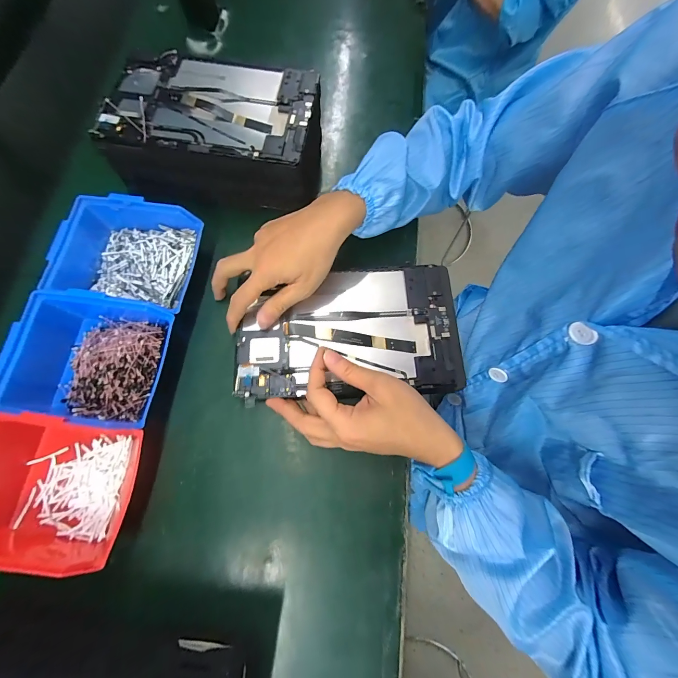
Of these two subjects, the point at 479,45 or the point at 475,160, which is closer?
the point at 475,160

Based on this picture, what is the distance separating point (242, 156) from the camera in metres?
0.346

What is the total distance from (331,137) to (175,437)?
0.470 metres

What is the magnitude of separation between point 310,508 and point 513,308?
306 mm

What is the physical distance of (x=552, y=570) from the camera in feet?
0.887

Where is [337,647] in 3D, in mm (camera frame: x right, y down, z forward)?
(-2, 288, 288)

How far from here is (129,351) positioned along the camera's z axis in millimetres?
326

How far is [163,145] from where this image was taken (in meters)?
0.348

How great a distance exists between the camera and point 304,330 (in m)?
0.349

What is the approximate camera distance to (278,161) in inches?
13.62

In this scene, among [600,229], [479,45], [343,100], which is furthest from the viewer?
[479,45]

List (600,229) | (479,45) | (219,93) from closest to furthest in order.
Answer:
(600,229)
(219,93)
(479,45)

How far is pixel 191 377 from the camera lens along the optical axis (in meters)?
0.363

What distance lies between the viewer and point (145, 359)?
0.323 meters

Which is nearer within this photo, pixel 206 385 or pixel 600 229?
pixel 600 229

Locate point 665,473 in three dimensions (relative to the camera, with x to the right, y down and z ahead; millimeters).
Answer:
(197, 81, 187)

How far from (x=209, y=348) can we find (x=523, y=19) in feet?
2.298

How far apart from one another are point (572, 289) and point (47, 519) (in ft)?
1.768

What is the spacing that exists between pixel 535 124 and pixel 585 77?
43 mm

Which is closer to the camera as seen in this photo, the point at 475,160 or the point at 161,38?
the point at 475,160

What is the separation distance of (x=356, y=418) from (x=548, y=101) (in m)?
0.332

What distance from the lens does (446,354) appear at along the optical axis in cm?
34.6

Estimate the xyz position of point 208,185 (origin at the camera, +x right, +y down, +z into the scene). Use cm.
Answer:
(-16.3, -19.1, 38.5)
